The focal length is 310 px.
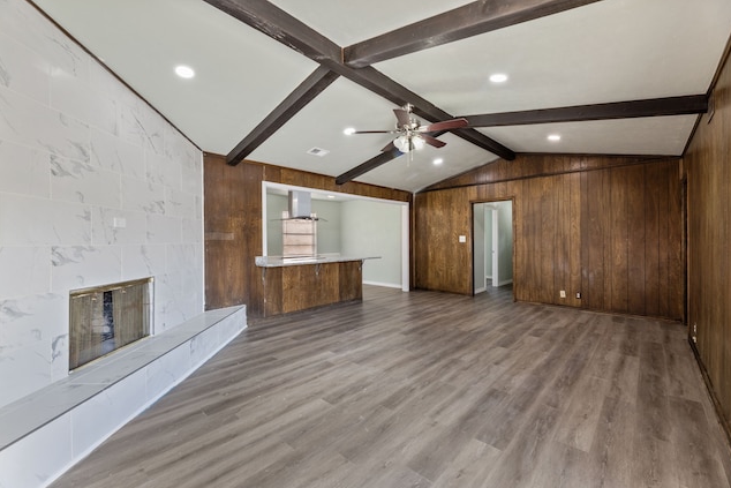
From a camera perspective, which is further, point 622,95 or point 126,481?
point 622,95

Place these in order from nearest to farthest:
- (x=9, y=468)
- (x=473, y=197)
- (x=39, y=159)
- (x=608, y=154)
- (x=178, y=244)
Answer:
(x=9, y=468) → (x=39, y=159) → (x=178, y=244) → (x=608, y=154) → (x=473, y=197)

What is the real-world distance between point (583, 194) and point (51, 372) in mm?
7126

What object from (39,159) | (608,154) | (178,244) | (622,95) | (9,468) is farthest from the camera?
(608,154)

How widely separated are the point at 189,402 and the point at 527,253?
5.99m

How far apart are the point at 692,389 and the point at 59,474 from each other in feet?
15.0

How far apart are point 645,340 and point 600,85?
10.3 feet

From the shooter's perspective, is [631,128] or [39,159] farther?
[631,128]

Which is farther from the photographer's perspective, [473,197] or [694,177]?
[473,197]

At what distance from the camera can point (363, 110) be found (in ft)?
12.7

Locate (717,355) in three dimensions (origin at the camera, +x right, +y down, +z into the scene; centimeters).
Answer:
(272, 86, 240)

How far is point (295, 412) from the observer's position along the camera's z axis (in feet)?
7.77

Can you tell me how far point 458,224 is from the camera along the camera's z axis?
23.6 ft

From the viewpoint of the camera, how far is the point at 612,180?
17.2 ft

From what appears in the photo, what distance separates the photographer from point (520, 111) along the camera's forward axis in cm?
388

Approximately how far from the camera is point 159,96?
3.17 metres

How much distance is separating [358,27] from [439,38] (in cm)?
66

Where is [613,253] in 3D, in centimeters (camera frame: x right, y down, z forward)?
(418, 16, 526)

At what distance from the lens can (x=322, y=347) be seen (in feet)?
12.3

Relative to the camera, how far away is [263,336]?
4.20 m

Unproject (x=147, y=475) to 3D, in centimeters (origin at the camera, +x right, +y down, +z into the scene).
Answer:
(-120, 128, 173)

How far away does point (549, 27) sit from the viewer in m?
2.27

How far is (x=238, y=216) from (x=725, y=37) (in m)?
5.33
